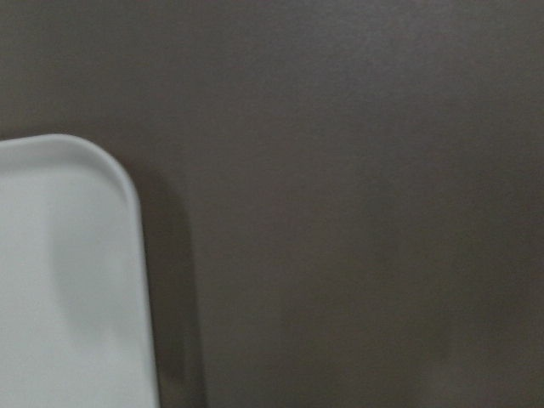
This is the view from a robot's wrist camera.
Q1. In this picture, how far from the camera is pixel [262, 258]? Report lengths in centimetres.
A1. 16.8

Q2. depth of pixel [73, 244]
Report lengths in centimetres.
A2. 17.2

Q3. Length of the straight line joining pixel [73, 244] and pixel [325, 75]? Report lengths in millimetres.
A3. 131

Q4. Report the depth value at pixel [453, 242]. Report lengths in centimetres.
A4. 16.1

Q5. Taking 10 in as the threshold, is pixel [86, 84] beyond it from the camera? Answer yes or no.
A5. no

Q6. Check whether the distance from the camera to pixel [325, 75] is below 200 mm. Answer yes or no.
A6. yes

